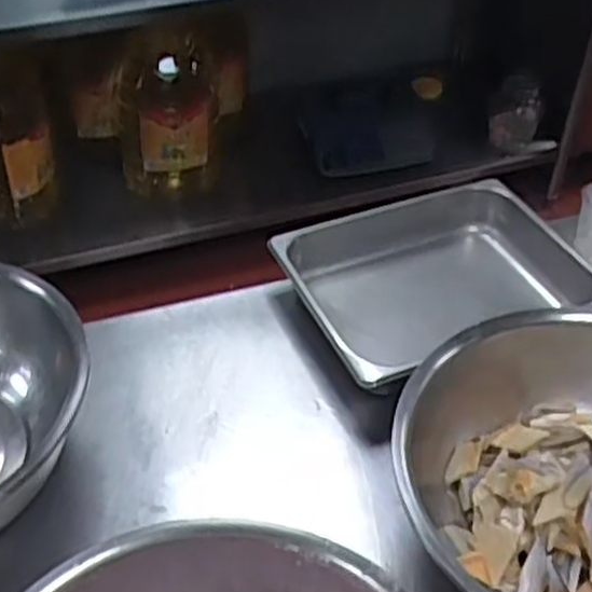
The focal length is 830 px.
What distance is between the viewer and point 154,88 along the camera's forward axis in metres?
1.555

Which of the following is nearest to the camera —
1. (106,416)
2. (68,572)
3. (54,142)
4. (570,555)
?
(68,572)

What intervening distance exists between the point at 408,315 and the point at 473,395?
215mm

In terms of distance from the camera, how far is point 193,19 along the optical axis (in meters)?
1.361

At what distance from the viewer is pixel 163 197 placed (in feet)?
5.816

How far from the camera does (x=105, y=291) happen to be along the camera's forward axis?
167.9 cm

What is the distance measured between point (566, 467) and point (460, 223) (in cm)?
41.4

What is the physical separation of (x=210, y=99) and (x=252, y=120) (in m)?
0.156

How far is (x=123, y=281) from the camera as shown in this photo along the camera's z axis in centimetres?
167.8

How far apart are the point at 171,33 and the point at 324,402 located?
0.816 meters

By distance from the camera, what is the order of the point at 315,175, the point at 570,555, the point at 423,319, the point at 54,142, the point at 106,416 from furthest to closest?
the point at 315,175, the point at 54,142, the point at 423,319, the point at 106,416, the point at 570,555

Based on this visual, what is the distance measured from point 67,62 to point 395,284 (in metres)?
0.838

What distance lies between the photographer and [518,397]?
0.853m

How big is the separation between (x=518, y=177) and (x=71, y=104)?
1402 mm

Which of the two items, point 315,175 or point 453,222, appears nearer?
point 453,222

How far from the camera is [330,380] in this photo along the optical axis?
2.952ft

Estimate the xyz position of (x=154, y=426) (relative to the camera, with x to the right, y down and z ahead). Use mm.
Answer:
(-142, 131, 830)

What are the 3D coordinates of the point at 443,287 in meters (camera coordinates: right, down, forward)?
(0.190, -0.011, 1.081)

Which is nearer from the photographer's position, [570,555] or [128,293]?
[570,555]

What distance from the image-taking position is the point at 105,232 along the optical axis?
181.6 centimetres

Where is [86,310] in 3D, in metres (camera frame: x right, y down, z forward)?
(-0.424, 0.028, 1.671)

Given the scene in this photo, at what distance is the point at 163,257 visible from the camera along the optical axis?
1647mm

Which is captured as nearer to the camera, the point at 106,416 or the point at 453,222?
the point at 106,416
